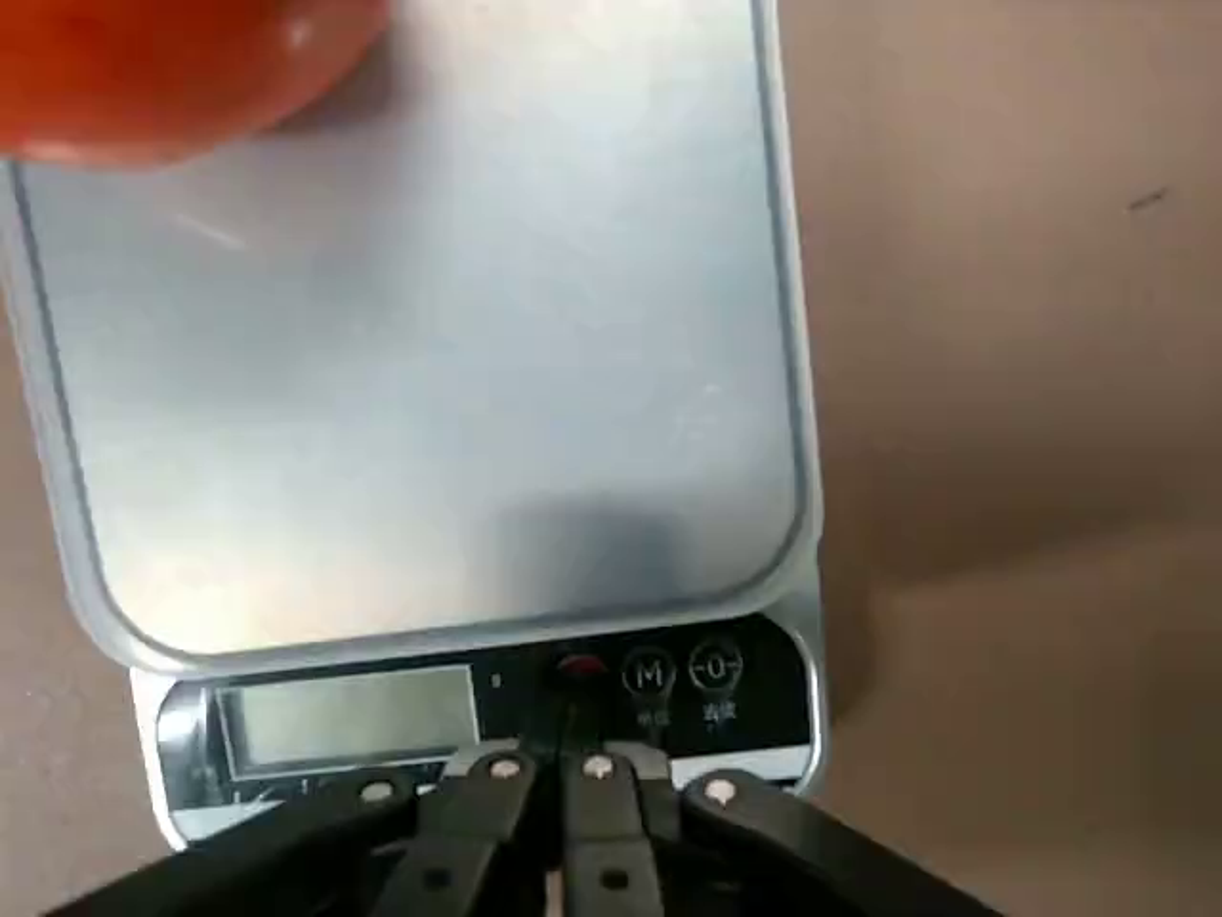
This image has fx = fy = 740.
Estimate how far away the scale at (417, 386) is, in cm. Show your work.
Physical size ~ 14.2 cm
Opposite edges: (41, 447), (808, 374)
Size in the image = sqrt((808 - 41)**2 + (447 - 374)**2) = 770 px
Depth = focal length * physical size / size in the image = 740 * 14.2 / 770 = 13.6 cm
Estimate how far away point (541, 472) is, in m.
0.140
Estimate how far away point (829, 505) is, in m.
0.179
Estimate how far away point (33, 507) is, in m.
0.172
